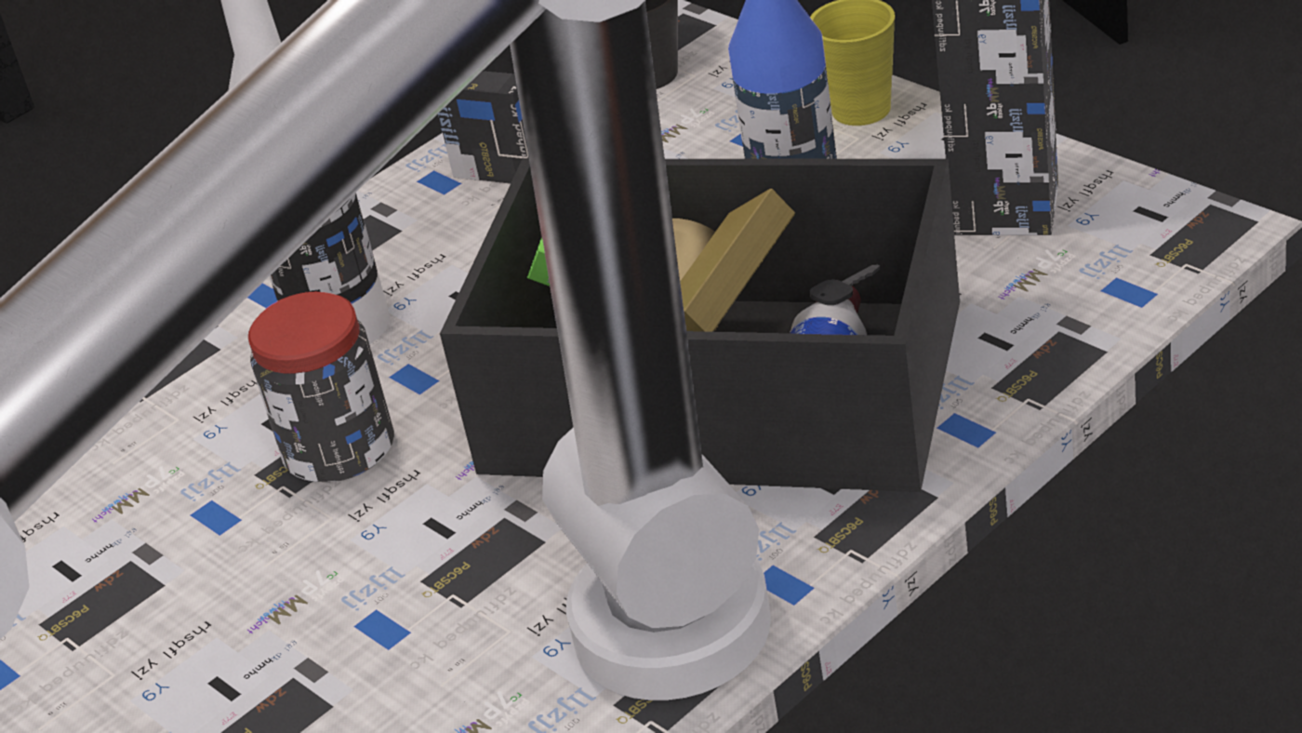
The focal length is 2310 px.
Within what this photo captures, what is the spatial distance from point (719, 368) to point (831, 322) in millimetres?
123

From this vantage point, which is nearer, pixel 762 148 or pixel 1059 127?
pixel 762 148

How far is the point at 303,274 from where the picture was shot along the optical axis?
1.636 m

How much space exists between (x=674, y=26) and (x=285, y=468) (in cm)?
52.9

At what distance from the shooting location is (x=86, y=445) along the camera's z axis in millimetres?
964

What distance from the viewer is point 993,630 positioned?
7.604ft

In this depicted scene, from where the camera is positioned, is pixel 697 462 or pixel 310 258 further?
pixel 310 258

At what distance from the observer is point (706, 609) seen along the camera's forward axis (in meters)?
1.338

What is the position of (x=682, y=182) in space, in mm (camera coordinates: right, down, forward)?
(22, -127, 1600)

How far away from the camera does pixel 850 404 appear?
56.62 inches

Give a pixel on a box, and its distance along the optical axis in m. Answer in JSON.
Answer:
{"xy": [484, 129], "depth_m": 1.800}

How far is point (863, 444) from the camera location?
1457mm

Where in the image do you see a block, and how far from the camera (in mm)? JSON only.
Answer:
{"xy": [732, 259], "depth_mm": 1510}

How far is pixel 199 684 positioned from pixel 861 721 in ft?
3.150

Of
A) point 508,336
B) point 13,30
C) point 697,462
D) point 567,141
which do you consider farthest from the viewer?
point 13,30

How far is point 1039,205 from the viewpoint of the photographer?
1.650 meters

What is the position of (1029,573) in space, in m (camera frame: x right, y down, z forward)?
(0.388, 0.212, 2.373)

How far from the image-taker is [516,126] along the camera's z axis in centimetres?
178.6

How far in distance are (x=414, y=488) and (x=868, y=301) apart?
13.60 inches
